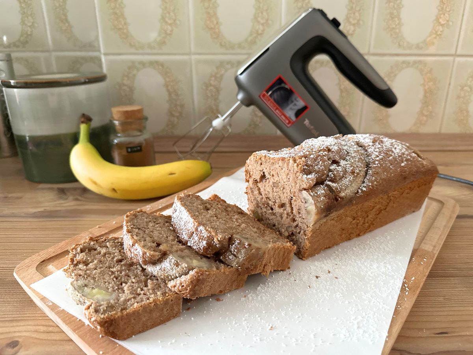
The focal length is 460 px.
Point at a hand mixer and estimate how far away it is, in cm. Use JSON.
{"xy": [295, 85], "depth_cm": 58.5}
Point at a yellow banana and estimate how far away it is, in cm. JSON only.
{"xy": [131, 176], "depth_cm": 55.9}
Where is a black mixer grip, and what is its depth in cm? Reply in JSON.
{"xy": [347, 68], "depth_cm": 57.4}
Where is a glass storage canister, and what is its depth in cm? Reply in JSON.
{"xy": [131, 137], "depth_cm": 60.9}
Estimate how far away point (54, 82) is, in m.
0.570
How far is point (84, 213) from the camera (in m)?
0.540
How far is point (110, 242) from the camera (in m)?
0.450
